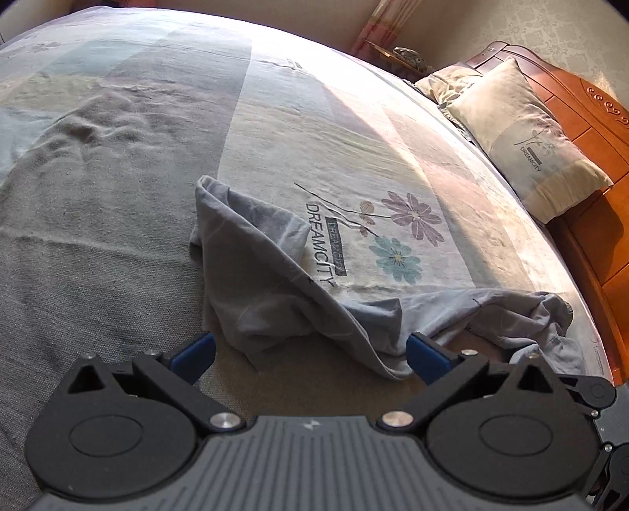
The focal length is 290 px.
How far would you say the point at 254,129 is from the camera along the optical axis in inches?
13.69

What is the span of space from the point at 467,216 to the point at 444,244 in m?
0.135

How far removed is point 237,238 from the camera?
176mm

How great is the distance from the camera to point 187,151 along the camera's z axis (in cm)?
27.6

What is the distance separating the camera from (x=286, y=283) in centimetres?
17.6

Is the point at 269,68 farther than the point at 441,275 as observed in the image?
Yes

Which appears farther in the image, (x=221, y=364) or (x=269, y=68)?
(x=269, y=68)

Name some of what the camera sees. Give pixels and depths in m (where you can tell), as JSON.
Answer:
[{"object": "wooden headboard", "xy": [581, 117]}, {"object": "printed flowers", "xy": [414, 215], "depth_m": 0.391}, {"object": "bed", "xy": [98, 219], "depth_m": 0.188}]

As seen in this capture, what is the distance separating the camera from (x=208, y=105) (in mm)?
346

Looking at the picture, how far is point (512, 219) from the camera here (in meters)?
0.612

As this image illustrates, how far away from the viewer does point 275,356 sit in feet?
0.636

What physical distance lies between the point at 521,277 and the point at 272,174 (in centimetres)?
47.8

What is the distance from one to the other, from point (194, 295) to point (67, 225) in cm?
12.7

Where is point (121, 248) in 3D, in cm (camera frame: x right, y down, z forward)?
(-14.2, -1.3, 18.6)

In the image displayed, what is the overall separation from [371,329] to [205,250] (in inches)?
5.29

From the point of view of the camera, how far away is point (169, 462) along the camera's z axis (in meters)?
0.043

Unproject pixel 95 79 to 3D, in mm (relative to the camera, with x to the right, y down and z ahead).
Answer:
(-337, -291, 290)

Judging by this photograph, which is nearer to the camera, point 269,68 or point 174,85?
point 174,85
